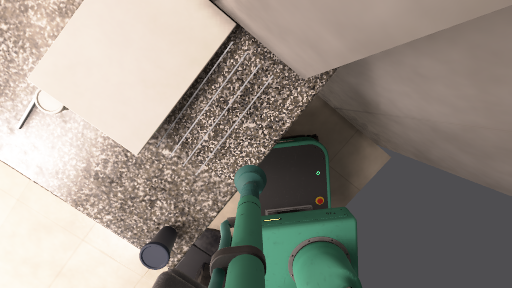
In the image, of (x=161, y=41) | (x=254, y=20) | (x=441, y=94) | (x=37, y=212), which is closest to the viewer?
(x=254, y=20)

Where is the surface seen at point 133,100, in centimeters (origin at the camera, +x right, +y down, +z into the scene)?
(-26.1, -9.3, 48.0)

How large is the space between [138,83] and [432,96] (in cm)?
67.0

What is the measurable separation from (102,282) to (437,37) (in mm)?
2284

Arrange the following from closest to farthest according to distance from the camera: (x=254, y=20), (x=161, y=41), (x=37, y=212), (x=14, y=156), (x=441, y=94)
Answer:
(x=254, y=20), (x=161, y=41), (x=441, y=94), (x=14, y=156), (x=37, y=212)

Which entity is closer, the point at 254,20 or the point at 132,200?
the point at 254,20

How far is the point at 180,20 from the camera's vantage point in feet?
1.542

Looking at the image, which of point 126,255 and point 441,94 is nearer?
point 441,94

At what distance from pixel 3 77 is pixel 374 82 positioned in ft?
3.143

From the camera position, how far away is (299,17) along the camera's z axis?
0.867 feet

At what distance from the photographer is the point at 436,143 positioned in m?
0.763

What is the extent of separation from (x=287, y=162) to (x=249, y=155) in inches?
27.55

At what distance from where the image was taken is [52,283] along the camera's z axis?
1668 millimetres

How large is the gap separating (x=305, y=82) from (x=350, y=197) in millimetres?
1274

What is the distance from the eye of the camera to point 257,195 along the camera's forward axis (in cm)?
18.3

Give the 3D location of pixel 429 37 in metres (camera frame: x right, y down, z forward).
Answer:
(0.297, -0.182, 0.385)

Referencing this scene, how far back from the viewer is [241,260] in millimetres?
104

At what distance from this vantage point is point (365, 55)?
23.4cm

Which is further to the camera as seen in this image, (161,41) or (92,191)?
(92,191)

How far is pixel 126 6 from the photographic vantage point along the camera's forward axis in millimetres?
457

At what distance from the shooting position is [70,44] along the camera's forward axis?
0.456m

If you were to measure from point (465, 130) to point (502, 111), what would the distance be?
0.538ft

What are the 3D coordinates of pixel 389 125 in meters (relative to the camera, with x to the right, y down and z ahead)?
(0.562, -0.078, 0.948)
